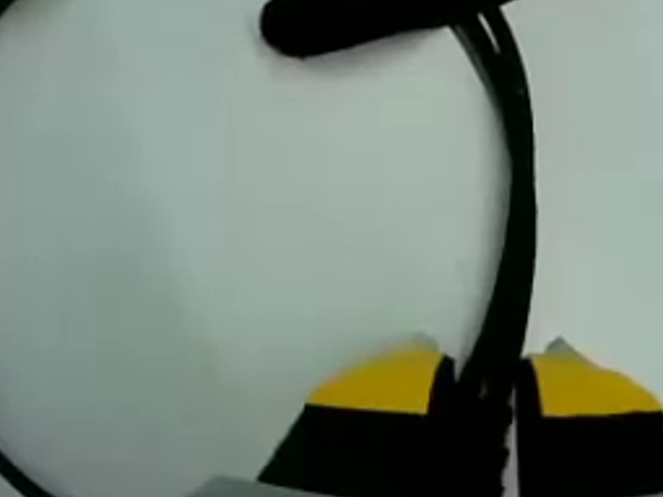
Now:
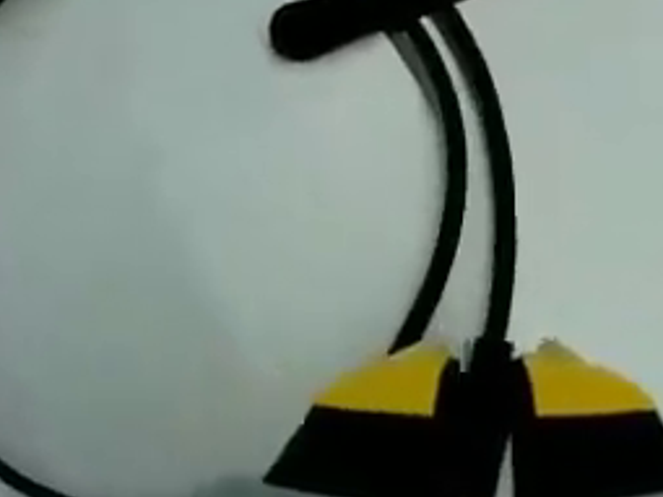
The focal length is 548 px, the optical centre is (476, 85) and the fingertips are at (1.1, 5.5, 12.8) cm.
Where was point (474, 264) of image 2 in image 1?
[472, 270]
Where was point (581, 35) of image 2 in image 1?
[589, 51]
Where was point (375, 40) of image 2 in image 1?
[377, 52]
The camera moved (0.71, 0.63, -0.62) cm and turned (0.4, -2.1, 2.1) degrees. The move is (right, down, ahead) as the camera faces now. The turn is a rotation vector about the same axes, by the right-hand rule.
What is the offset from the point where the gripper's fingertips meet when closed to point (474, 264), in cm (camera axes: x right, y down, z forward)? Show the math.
Match in image 1: (472, 270)
Lens distortion: too large to triangulate
Depth ~ 13.6 cm
Right of the camera ~ -0.1 cm
Down from the camera ~ 4.6 cm
From the fingertips = (right, down, depth) - fingertips = (-0.1, 4.6, 13.6) - (1.1, 5.5, 12.8) = (-1.2, -0.9, 0.8) cm
Would the fingertips close on that exact spot? maybe
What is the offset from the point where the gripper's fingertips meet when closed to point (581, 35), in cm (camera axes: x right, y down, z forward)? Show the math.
Match in image 1: (589, 51)
Lens distortion: small
With the camera's turn undone = (589, 51) rotated by (-0.4, 2.1, -2.1) degrees = (609, 50)
Shift in x = 609 - 581 = 28 px
Pixels from centre = 609 - 476 = 133 px
Depth = (focal length * move right - pixels from centre * move ahead) / shift = (548 * 0.71 - 133 * (-0.62)) / 28 = (389.08 - (-82.46)) / 28 = 471.54 / 28 = 16.8 cm
Right of the camera = (x - centre x) * depth / focal length = (581 - 476) * 16.8 / 548 = 3.2 cm
Down from the camera = (y - centre y) * depth / focal length = (35 - 85) * 16.8 / 548 = -1.5 cm
From the fingertips = (right, down, depth) - fingertips = (3.2, -1.5, 16.8) - (1.1, 5.5, 12.8) = (2.1, -7.0, 4.0) cm
Would the fingertips close on that exact spot? no
